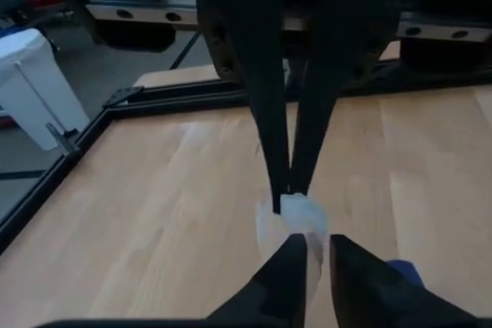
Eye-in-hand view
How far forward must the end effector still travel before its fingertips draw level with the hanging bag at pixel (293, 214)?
The forward distance from the fingertips along the gripper's pointing direction to the hanging bag at pixel (293, 214) is 0.023 metres.
